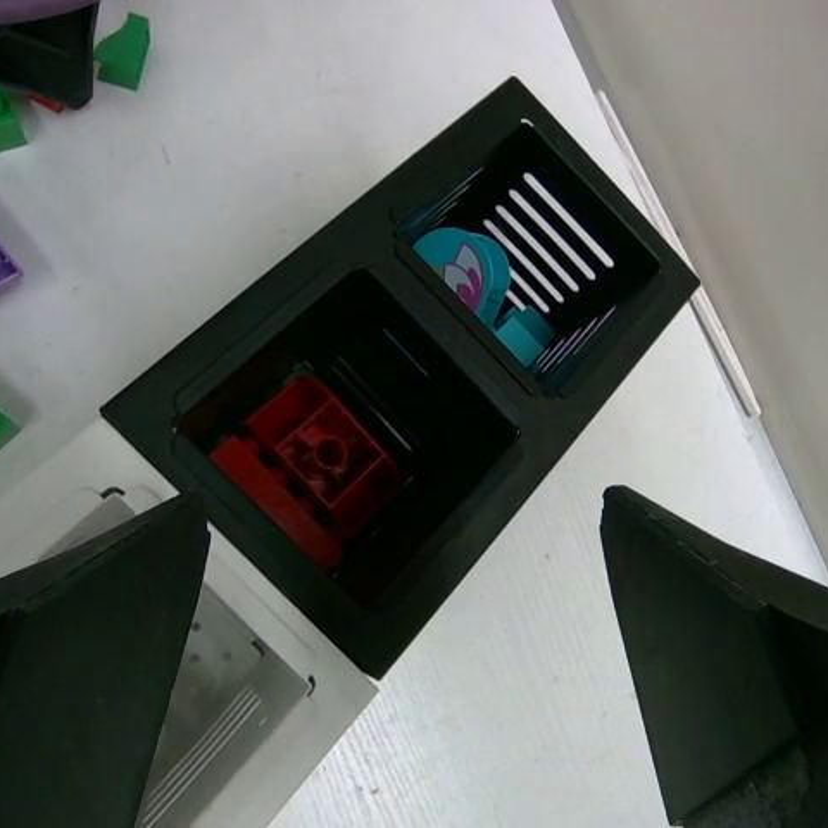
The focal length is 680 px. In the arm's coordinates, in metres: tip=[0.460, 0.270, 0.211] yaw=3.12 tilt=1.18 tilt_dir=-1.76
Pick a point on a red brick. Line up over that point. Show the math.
Red brick: at (313, 456)
Spot straight below the gripper: (300, 551)
Offset right in the image ≈ 0.003 m
Offset up in the image ≈ 0.035 m
Image right, in the arm's axes = (cos(yaw), sin(yaw)) = (cos(3.12), sin(3.12)) = (-1.000, 0.022)
Image up, in the arm's axes = (-sin(yaw), cos(yaw)) = (-0.022, -1.000)
Move = offset right · image right + offset up · image up = 0.003 · (-1.000, 0.022) + 0.035 · (-0.022, -1.000) = (-0.004, -0.035) m
Goal = tip + move = (0.460, 0.270) + (-0.004, -0.035) = (0.456, 0.235) m
Length of the move = √((-0.004)² + (-0.035)²) = 0.035 m
Lined up already (within 0.02 m)? 0.035 ≥ 0.02, so no
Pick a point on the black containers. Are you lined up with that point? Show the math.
Black containers: at (563, 433)
Spot straight below the gripper: (300, 551)
Offset right in the image ≈ 0.071 m
Offset up in the image ≈ 0.034 m
Image right, in the arm's axes = (cos(yaw), sin(yaw)) = (cos(3.12), sin(3.12)) = (-1.000, 0.022)
Image up, in the arm's axes = (-sin(yaw), cos(yaw)) = (-0.022, -1.000)
Move = offset right · image right + offset up · image up = 0.071 · (-1.000, 0.022) + 0.034 · (-0.022, -1.000) = (-0.072, -0.032) m
Goal = tip + move = (0.460, 0.270) + (-0.072, -0.032) = (0.388, 0.238) m
Length of the move = √((-0.072)² + (-0.032)²) = 0.079 m
Lined up (within 0.02 m)? 0.079 ≥ 0.02, so no
